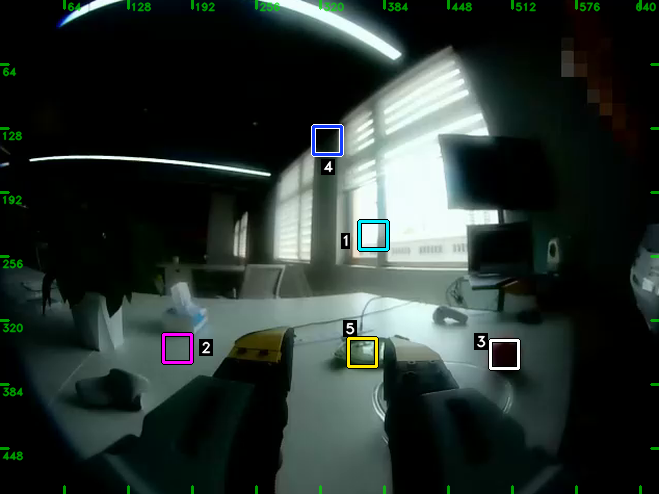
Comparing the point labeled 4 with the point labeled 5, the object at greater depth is the point labeled 4.
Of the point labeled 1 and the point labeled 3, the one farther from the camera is the point labeled 1.
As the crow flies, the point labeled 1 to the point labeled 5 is 172.6 centimeters.
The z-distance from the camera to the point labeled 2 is 36.5 centimeters.
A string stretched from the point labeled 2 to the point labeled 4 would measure 302.9 centimeters.
